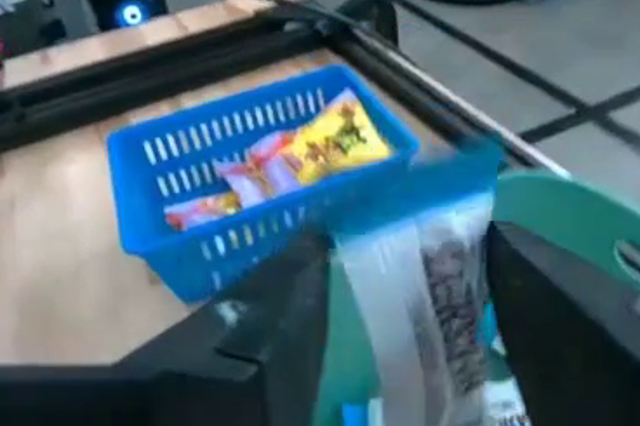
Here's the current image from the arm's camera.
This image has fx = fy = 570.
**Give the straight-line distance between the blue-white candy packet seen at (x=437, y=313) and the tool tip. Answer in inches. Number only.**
0.5

